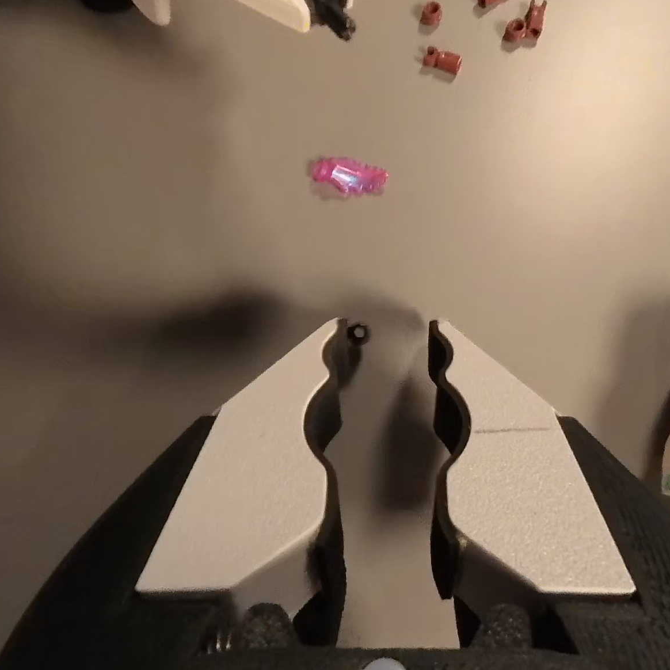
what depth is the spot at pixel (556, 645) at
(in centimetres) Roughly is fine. 6
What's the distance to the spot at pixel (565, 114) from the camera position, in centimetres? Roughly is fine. 17
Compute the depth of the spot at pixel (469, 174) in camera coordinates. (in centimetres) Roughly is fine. 17
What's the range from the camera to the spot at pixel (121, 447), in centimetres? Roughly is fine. 17
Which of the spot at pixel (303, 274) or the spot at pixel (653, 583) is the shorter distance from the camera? spot at pixel (653, 583)
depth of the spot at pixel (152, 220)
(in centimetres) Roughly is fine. 19
